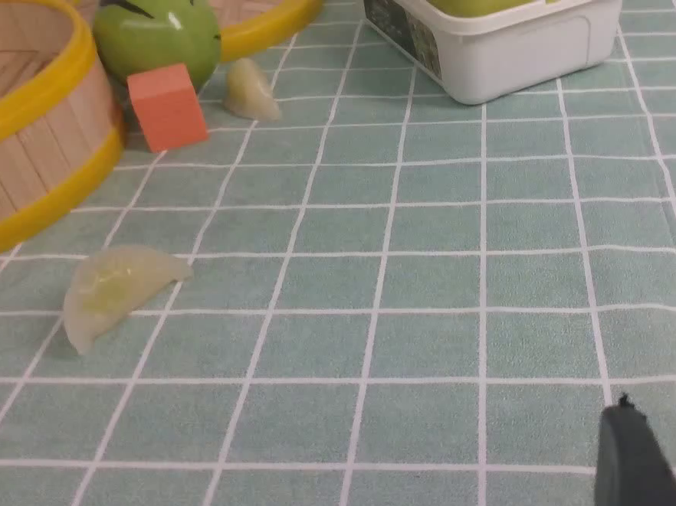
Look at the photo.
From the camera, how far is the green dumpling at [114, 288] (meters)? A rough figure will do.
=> 0.31m
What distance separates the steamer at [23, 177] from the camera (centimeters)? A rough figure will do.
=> 35cm
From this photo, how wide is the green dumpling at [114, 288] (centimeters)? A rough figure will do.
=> 3cm
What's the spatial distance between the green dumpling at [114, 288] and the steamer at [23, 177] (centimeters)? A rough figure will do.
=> 10cm
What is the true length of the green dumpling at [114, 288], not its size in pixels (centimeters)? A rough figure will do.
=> 5cm
